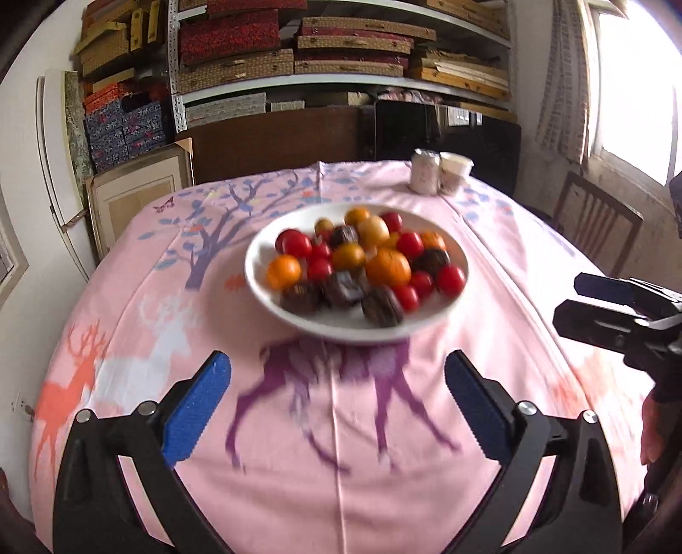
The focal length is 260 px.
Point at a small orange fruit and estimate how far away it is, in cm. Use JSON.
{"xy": [282, 274], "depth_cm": 26.1}
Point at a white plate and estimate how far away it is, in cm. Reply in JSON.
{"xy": [259, 256], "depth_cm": 29.7}
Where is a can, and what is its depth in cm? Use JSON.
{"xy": [425, 180], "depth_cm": 49.9}
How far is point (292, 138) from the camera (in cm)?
107.5
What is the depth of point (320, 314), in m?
0.252
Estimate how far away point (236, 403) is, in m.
0.187
